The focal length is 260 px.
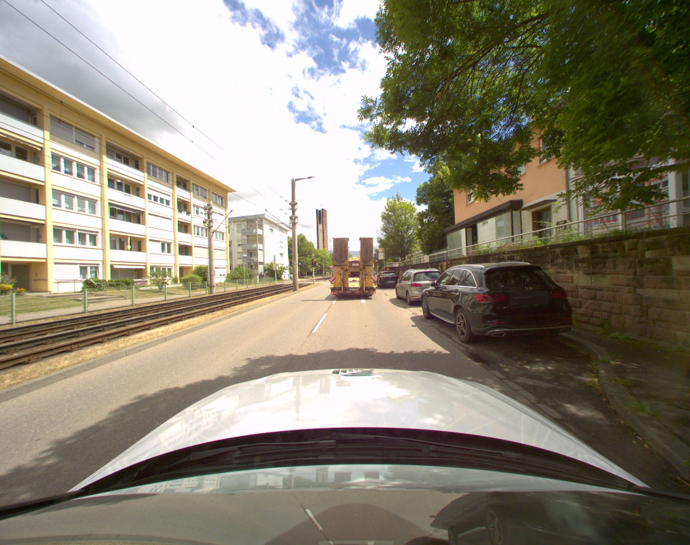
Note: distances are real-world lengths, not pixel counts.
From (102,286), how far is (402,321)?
2248cm

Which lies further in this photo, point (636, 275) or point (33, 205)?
point (33, 205)

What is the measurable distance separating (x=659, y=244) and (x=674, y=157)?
317 centimetres

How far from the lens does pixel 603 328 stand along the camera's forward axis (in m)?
5.10

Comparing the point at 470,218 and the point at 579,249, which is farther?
the point at 470,218

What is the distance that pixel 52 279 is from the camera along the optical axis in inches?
711

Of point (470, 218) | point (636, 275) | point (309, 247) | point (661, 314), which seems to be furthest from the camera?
point (309, 247)

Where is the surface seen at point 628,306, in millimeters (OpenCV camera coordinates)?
(5000, 637, 4625)

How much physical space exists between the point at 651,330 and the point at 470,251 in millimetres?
6994

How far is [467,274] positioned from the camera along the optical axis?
5587 mm

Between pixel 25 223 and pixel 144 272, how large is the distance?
866 centimetres

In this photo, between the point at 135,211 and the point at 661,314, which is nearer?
the point at 661,314

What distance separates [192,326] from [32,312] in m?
12.1

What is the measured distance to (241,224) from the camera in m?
53.5

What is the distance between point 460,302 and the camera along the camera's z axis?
213 inches

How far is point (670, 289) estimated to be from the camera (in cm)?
401

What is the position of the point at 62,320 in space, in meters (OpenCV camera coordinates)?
(-11.79, 2.03, 10.61)

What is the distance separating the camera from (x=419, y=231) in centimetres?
2841

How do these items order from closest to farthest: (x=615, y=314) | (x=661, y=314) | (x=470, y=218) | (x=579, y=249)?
1. (x=661, y=314)
2. (x=615, y=314)
3. (x=579, y=249)
4. (x=470, y=218)

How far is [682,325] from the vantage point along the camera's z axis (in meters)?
3.89

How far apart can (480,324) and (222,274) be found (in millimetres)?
39631

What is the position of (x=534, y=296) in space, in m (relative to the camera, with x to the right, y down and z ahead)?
(3.37, 0.45, 4.71)

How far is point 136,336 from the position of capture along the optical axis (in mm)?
7197
